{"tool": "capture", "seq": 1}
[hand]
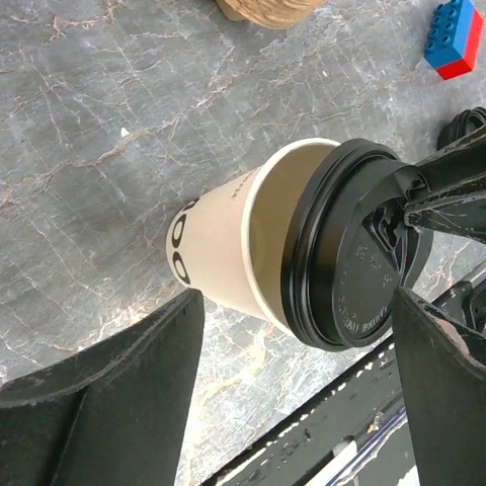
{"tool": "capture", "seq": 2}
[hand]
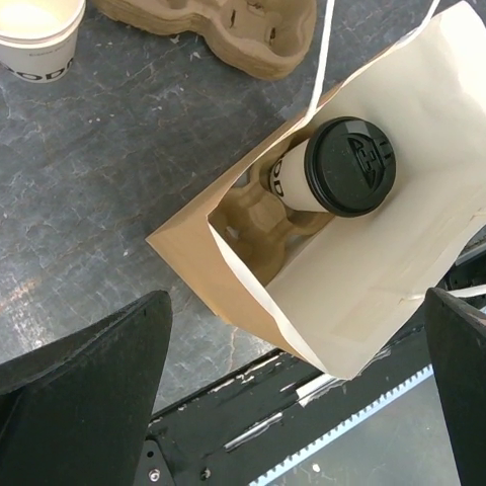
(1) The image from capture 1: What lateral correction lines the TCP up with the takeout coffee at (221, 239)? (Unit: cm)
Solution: Best guess: 3.2 centimeters to the left.
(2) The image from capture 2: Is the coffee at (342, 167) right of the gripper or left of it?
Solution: That's right.
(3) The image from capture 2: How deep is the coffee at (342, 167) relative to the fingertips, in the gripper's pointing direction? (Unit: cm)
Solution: Close to 21.1 centimeters.
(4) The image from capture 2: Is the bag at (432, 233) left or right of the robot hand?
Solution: Hmm, right.
